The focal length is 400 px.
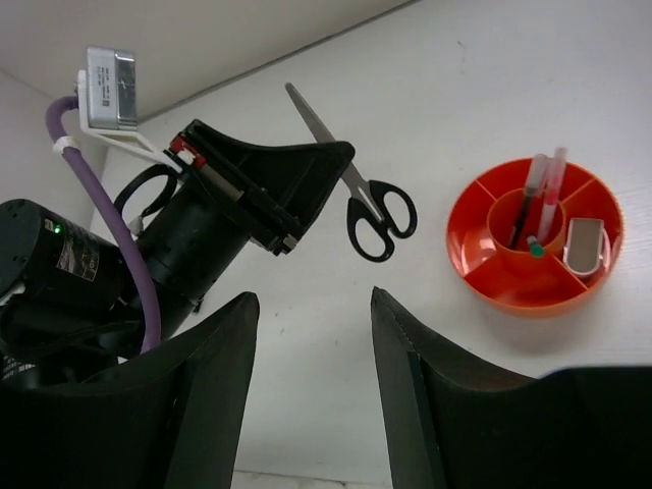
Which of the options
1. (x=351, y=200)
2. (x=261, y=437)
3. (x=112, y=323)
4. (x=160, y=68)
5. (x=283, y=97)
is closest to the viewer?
(x=112, y=323)

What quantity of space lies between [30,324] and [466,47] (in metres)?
0.61

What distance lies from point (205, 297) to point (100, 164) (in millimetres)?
554

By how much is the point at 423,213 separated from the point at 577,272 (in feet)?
0.68

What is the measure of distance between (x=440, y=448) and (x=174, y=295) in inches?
8.34

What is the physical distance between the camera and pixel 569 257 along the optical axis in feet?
1.22

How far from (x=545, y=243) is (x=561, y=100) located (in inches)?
9.13

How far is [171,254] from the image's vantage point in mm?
240

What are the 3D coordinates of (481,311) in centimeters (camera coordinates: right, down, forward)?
(17.4, 7.3, 45.6)

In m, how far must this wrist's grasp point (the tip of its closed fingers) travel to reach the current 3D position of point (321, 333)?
0.41

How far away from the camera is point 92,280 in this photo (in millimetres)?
195

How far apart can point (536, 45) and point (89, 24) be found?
75.2 centimetres

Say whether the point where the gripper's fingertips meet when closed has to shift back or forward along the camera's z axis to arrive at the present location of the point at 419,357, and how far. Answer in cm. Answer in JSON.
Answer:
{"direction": "back", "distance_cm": 6.5}

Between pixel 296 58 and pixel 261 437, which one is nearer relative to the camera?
pixel 261 437

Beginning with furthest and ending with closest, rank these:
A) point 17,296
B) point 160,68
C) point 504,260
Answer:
point 160,68 → point 504,260 → point 17,296

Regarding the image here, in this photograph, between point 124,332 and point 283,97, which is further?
point 283,97

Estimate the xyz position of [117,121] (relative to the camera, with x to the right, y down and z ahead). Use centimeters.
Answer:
(-11.3, -6.7, 21.3)

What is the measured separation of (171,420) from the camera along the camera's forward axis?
6.9 cm

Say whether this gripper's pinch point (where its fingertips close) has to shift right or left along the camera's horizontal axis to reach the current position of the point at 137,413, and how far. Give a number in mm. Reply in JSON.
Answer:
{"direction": "left", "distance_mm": 22}

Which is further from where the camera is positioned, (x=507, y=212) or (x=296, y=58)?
(x=296, y=58)

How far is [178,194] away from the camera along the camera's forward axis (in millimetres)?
252

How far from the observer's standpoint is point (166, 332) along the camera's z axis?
24.7 cm

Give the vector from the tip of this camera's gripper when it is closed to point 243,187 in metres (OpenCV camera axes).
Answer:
(-0.046, -0.056, 0.097)

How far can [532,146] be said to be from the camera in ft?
1.60

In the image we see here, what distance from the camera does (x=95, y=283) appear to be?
0.644 ft

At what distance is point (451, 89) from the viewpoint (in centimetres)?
56.8

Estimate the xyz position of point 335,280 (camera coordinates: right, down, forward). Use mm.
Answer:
(11, 46, 559)
